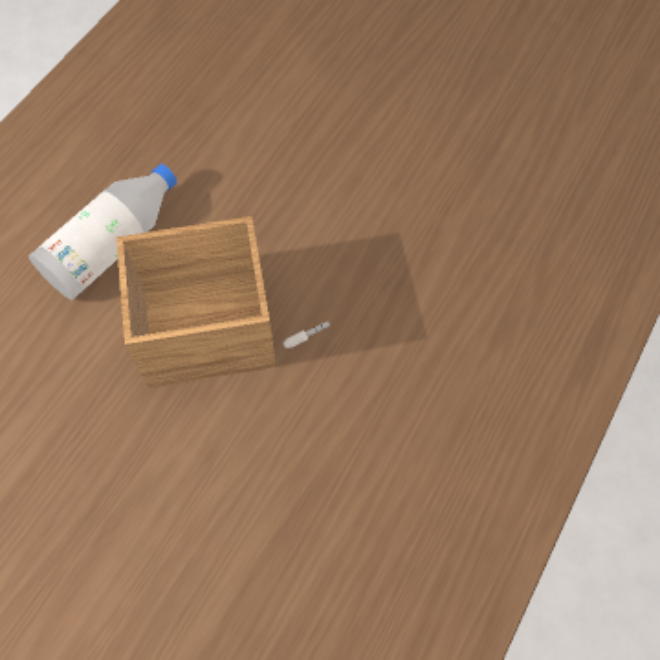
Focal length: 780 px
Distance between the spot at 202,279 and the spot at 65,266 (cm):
15
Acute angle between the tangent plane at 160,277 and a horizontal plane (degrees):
90
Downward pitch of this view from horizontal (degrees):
64
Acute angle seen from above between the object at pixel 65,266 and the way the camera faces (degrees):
39
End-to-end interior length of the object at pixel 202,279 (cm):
13
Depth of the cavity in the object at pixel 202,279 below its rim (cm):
11
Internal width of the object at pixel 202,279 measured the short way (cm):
11
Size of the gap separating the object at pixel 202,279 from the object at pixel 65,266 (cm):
4
